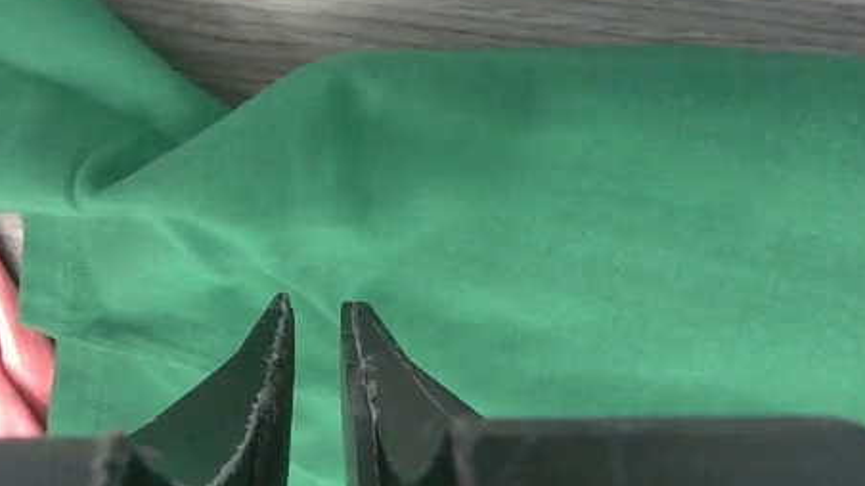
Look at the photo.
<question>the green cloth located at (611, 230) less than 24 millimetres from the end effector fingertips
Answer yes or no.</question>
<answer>no</answer>
